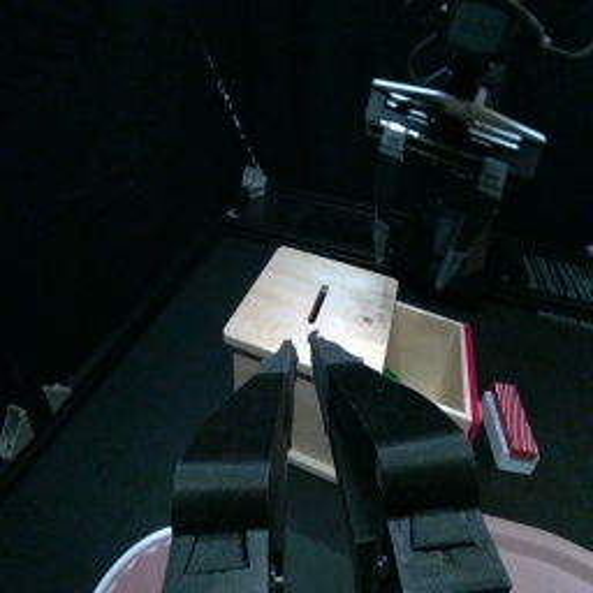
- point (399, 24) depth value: 72.2 centimeters
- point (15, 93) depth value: 33.6 centimeters
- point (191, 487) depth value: 7.0 centimeters
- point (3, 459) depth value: 36.0 centimeters
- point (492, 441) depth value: 42.0 centimeters
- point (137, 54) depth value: 48.7 centimeters
